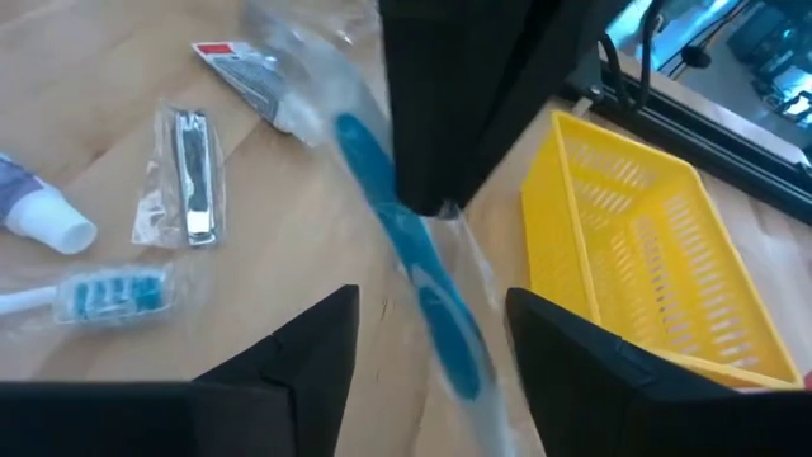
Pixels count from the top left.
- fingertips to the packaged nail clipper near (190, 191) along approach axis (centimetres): 9.1
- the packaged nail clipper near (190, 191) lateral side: left
